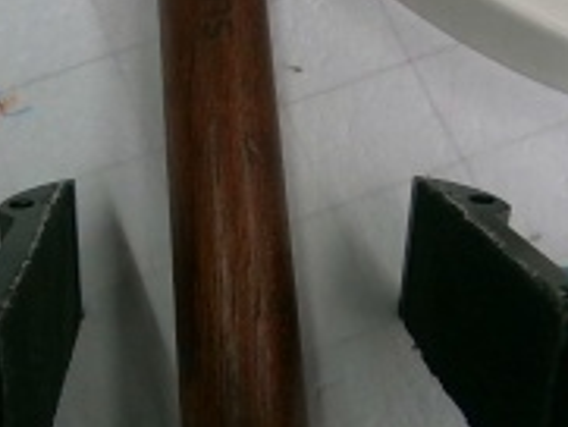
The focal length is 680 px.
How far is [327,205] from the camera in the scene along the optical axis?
0.364 ft

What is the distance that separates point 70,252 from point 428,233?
4.6 cm

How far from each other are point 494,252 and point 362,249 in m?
0.036

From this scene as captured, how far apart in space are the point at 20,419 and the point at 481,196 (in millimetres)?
58

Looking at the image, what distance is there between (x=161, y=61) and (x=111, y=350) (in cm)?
4.6

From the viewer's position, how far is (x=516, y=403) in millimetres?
73

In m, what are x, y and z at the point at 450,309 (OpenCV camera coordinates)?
(0.019, 0.011, 0.083)

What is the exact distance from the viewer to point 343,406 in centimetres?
10.3

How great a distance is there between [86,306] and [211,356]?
0.98 inches

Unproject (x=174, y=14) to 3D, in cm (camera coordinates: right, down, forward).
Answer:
(-1.7, -3.1, 10.3)

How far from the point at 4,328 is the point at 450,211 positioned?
0.166 feet

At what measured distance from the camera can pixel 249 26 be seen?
103 millimetres

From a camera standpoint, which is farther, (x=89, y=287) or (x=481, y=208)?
(x=89, y=287)

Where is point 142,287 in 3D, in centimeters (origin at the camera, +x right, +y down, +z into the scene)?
(-2.2, 1.1, 10.4)

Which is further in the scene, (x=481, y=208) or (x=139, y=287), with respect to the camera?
(x=139, y=287)

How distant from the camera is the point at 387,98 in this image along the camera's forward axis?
0.117 metres

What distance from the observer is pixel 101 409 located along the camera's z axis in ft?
0.324

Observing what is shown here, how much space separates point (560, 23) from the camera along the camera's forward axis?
0.370 feet

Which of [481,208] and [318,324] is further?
[318,324]

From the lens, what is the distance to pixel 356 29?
0.394ft

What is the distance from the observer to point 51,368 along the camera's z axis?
7.6cm
